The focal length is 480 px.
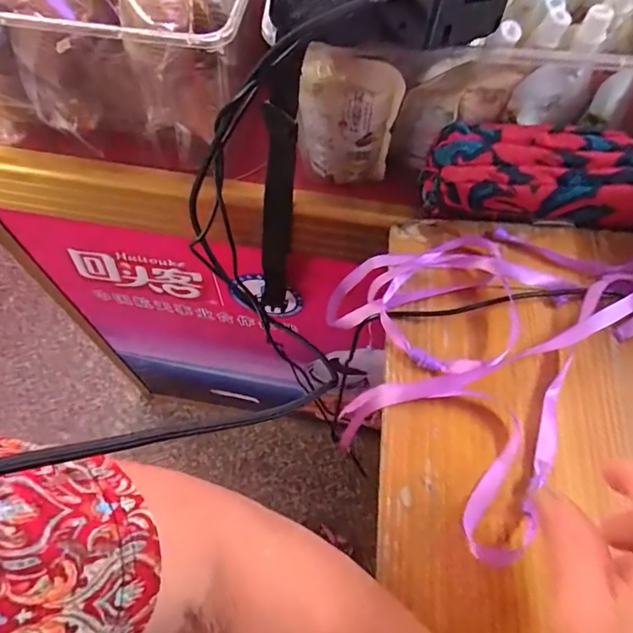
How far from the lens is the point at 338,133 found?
38.5 centimetres

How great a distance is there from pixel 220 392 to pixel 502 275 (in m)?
0.717

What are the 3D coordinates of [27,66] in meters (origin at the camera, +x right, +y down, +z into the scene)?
(-0.224, -0.194, 0.375)

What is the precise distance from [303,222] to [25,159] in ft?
0.821

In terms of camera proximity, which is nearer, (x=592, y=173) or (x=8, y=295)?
(x=592, y=173)

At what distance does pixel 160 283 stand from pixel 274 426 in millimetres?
533

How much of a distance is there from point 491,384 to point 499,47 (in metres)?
0.217

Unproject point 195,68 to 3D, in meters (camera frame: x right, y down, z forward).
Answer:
(-0.094, -0.192, 0.375)

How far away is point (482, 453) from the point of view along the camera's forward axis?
28.0 centimetres

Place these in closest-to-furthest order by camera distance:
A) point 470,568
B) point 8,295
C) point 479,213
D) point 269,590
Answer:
point 269,590, point 470,568, point 479,213, point 8,295

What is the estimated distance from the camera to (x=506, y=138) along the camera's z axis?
0.319 m

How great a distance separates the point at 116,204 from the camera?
435 millimetres

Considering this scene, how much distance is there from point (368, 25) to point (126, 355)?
2.283 ft

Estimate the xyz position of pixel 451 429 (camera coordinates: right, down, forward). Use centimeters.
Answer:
(8.0, 6.7, 28.7)

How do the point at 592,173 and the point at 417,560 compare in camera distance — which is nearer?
the point at 417,560

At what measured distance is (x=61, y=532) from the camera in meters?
0.171

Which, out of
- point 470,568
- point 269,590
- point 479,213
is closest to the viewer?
point 269,590

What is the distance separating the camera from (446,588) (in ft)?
0.823

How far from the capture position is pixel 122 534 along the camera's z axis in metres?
0.188

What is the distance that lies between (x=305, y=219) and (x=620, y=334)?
0.826 ft

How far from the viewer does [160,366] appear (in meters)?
0.864
